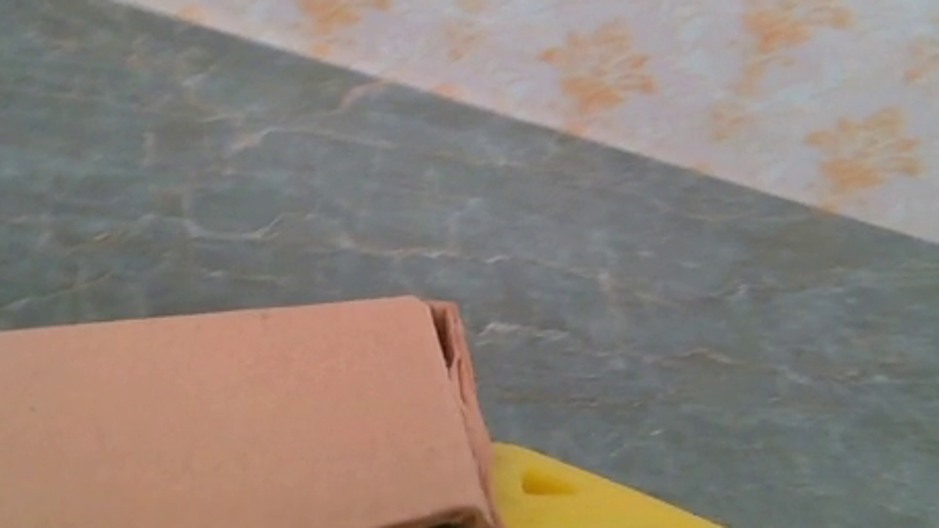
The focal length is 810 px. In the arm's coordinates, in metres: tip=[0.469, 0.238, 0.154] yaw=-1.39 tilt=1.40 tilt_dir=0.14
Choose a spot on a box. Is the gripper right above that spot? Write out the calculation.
Box: pixel (95, 452)
Going straight down, the gripper lands: below the image
Offset right in the image ≈ -0.034 m
Offset up in the image ≈ -0.019 m, ignoring height (the point only appears above the landing spot because of the viewpoint)
Image right, in the arm's axes = (cos(yaw), sin(yaw)) = (cos(-1.39), sin(-1.39)) = (0.180, -0.984)
Image up, in the arm's axes = (-sin(yaw), cos(yaw)) = (0.984, 0.180)
Move = offset right × image right + offset up × image up = -0.034 × (0.180, -0.984) + (-0.019) × (0.984, 0.180) = (-0.025, 0.030) m
New position = tip + move = (0.469, 0.238) + (-0.025, 0.030) = (0.444, 0.268) m
Distance to move = √((-0.025)² + 0.030²) = 0.039 m
Lined up (within 0.02 m)? 0.039 ≥ 0.02, so no
